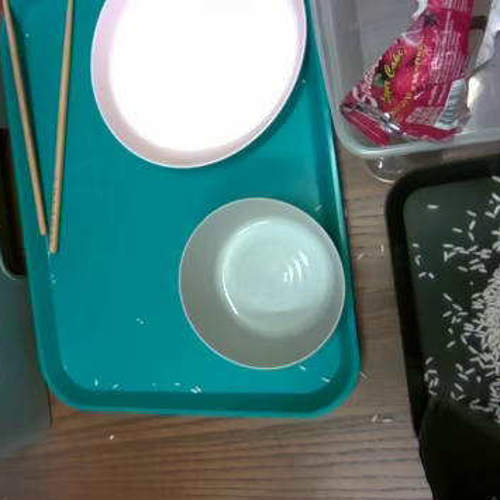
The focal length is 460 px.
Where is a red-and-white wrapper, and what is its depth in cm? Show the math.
Position in the image: (406, 103)
Edges: (376, 143), (469, 35)
Size in pixels = √((469 - 376)² + (143 - 35)²) = 143 px
True size ≈ 7.2 cm
Depth = focal length · true size / size in pixels = 460 · 7.2 / 143 = 23.2 cm
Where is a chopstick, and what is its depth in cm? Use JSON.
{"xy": [24, 103], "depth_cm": 44.1}
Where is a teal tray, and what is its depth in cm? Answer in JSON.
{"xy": [124, 357], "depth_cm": 42.3}
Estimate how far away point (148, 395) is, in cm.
41.2
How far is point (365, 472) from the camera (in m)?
0.342
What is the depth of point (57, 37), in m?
0.433
